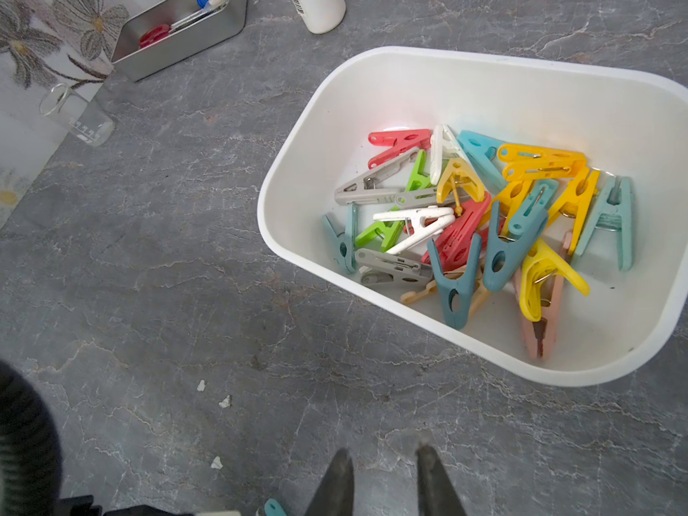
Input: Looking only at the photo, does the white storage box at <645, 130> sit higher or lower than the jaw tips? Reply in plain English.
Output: The white storage box at <645, 130> is higher in the photo.
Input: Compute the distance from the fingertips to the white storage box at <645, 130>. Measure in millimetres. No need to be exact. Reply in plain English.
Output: 220 millimetres.
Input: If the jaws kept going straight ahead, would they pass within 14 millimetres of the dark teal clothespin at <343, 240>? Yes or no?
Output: No
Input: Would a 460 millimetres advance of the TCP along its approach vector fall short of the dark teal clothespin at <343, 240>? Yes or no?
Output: No
